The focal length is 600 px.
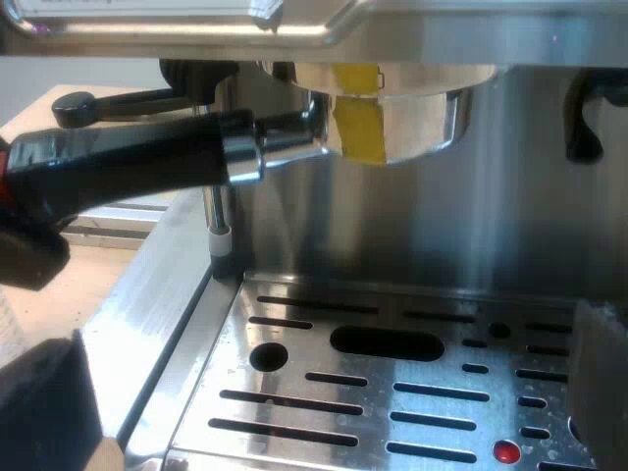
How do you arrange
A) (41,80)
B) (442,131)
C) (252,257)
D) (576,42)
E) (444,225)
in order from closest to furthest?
(576,42) → (442,131) → (444,225) → (252,257) → (41,80)

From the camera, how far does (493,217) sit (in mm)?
293

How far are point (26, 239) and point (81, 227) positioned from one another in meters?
0.264

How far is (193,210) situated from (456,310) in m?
0.188

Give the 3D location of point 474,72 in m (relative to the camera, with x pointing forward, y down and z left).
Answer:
(0.168, -0.049, -0.042)

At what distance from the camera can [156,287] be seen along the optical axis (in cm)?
34.2

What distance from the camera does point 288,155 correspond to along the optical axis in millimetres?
225

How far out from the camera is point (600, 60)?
13.7cm

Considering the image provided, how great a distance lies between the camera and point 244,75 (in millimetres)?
274

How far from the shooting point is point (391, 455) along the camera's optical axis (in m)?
0.248

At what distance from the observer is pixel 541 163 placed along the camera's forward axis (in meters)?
0.272

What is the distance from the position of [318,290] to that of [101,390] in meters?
0.119

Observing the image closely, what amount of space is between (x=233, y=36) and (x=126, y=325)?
216mm

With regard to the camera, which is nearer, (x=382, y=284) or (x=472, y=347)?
(x=472, y=347)

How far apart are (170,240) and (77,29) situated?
23.4 centimetres

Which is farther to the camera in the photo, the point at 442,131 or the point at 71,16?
the point at 442,131

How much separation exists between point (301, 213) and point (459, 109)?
0.131 meters

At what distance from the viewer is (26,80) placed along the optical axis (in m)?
0.730

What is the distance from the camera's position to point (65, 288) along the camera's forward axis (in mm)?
425

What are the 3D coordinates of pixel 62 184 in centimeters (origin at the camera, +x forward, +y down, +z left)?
(20.4, -2.1, 8.8)

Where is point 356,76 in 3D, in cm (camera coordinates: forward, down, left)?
(16.8, -4.7, -0.9)

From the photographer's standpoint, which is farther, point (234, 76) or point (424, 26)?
point (234, 76)

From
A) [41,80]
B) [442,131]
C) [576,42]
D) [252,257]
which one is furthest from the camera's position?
[41,80]
